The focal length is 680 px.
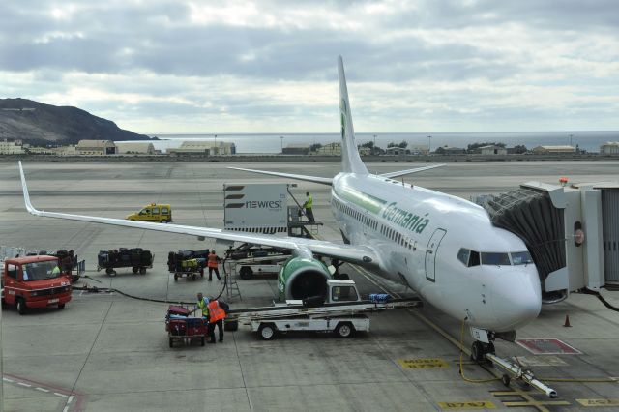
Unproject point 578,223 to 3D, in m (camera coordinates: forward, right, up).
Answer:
(17.91, 7.14, -0.47)

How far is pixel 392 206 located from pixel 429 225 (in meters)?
5.07

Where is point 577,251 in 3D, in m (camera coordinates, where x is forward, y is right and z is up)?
(17.77, 7.06, -1.21)

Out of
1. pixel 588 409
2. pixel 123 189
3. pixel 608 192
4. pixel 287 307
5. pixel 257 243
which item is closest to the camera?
pixel 588 409

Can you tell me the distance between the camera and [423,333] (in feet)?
70.7

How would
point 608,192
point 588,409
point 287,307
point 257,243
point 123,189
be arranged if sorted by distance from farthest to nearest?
point 123,189 > point 257,243 > point 287,307 > point 608,192 > point 588,409

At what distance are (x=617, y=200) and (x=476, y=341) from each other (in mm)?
5275

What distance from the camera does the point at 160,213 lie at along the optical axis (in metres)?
51.2

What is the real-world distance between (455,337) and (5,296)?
16203 millimetres

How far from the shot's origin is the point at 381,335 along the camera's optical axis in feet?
70.0

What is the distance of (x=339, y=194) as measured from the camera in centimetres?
3512

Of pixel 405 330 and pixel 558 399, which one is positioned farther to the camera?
pixel 405 330

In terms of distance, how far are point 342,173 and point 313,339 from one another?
21.0 m

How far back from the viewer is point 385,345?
20.1 metres

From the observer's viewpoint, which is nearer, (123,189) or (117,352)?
(117,352)

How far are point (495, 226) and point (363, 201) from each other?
11962mm

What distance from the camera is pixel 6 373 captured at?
17453 mm

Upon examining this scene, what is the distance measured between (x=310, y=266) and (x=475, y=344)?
6.91 metres

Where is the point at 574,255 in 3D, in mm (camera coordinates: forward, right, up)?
(17734, 6970, -1308)

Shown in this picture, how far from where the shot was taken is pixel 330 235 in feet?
146

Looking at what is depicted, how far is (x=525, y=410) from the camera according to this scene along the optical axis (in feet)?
49.7

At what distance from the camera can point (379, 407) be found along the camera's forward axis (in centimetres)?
1517

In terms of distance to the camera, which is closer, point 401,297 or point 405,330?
point 405,330
